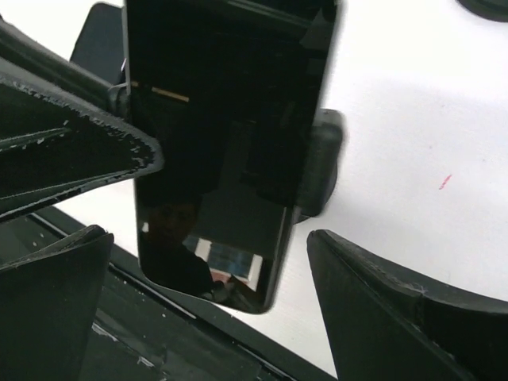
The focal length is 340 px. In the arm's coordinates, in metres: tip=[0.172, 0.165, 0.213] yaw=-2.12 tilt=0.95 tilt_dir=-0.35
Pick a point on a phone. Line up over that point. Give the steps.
Phone: at (227, 59)
Going straight down, the gripper lands at: (208, 231)
Gap right in the image ~ 0.016 m
Gap up in the image ~ 0.058 m
Image right, in the arm's axes = (cos(yaw), sin(yaw)) = (cos(-2.12), sin(-2.12)) = (-0.522, -0.853)
Image up, in the arm's axes = (-sin(yaw), cos(yaw)) = (0.853, -0.522)
Move = gap right * image right + gap up * image up = 0.016 * (-0.522, -0.853) + 0.058 * (0.853, -0.522) = (0.041, -0.044) m
New position = tip + move = (0.172, 0.165) + (0.041, -0.044) = (0.213, 0.121) m
Length of the move = sqrt(0.041**2 + (-0.044)**2) = 0.060 m
Lined up to begin with (within 0.02 m)? 0.060 >= 0.02, so no
